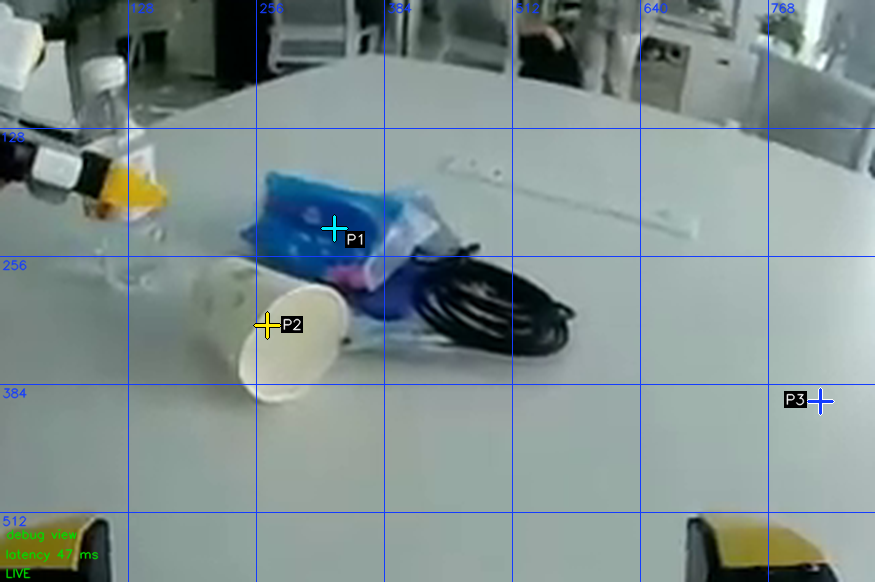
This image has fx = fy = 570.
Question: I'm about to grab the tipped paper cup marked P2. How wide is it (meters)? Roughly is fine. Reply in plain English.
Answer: In reality, the tipped paper cup marked P2 is 0.09 meters wide.

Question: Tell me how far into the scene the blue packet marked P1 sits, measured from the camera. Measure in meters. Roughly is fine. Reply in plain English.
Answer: The estimated depth of the blue packet marked P1 from the camera is 0.44 meters.

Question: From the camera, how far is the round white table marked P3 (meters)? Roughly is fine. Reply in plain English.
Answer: The depth of the round white table marked P3 is 0.33 meters.

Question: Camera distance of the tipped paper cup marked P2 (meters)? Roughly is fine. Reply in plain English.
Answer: The tipped paper cup marked P2 is at a depth of 0.30 meters.

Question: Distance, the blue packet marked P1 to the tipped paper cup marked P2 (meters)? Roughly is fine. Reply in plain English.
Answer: The straight-line distance between the blue packet marked P1 and the tipped paper cup marked P2 is 0.15 meters.

